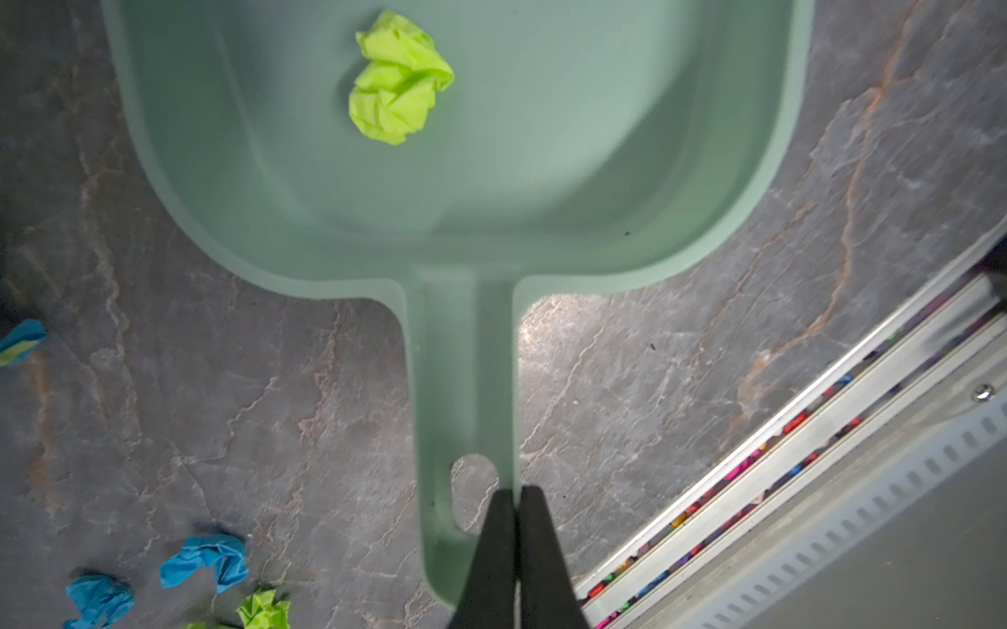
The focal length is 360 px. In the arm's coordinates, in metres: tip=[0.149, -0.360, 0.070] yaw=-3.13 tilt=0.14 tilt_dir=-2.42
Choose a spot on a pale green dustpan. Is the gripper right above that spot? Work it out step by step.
Pale green dustpan: at (592, 158)
Spot straight below the gripper: (490, 383)
Error right in the picture: about 0.031 m
Error up in the picture: about 0.082 m
Picture right, in the arm's axes = (cos(yaw), sin(yaw)) = (cos(-3.13), sin(-3.13)) = (-1.000, -0.012)
Picture up, in the arm's axes = (-sin(yaw), cos(yaw)) = (0.012, -1.000)
Move = error right * picture right + error up * picture up = 0.031 * (-1.000, -0.012) + 0.082 * (0.012, -1.000) = (-0.030, -0.082) m
Goal = tip + move = (0.149, -0.360) + (-0.030, -0.082) = (0.119, -0.442) m
Distance to move = sqrt((-0.030)^2 + (-0.082)^2) = 0.087 m
Lined up (within 0.02 m)? 0.087 >= 0.02, so no
